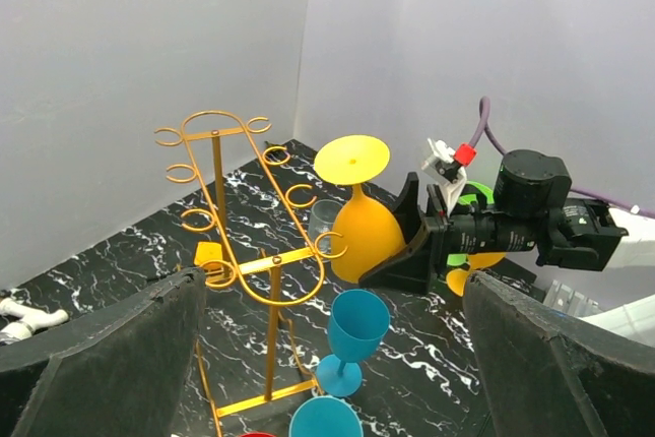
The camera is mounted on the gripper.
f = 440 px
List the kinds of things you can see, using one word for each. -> Stand, goblets, gripper, cable, countertop, wall
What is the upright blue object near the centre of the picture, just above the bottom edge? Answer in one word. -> Goblet
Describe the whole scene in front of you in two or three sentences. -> A gold metal stand with rings along its top sits on a black marble-patterned surface with white veins, against plain grey walls. To its right, another black robot gripper holds a yellow goblet upside down, and blue goblets are near the bottom of the view. Dark gripper fingers come in from both lower sides of the picture.
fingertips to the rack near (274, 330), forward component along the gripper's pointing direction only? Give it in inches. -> 5.8
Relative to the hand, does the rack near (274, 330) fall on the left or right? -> left
